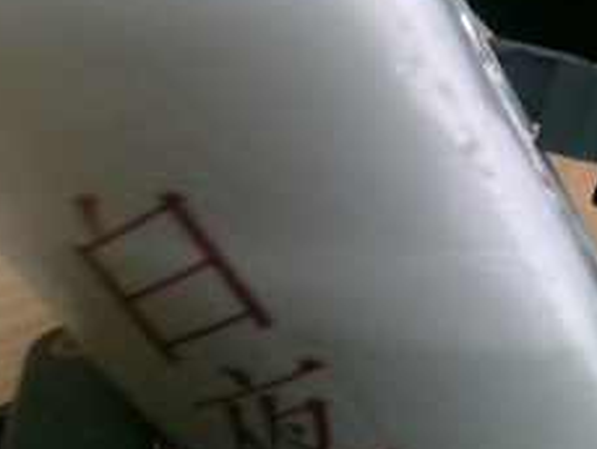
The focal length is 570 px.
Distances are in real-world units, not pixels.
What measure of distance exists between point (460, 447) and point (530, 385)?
1.2 cm

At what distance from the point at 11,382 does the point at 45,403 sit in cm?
6.6

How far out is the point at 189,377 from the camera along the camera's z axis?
2.69 inches

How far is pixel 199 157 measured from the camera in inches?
2.26

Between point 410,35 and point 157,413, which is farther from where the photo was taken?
point 157,413

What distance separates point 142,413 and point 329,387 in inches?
0.93

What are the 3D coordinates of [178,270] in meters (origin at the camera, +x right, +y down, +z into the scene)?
(-0.012, 0.005, 0.063)

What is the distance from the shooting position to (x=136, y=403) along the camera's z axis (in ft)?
0.24

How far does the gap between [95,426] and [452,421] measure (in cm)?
4.0

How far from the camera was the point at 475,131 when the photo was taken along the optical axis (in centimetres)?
5.4

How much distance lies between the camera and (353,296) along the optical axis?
6.0 cm

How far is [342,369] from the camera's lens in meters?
0.06

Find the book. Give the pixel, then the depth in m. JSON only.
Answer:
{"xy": [290, 142], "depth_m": 0.055}

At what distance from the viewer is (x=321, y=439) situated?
2.68 inches

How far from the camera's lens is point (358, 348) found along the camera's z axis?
6.3cm

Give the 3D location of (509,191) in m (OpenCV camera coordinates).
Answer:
(0.022, -0.003, 0.056)
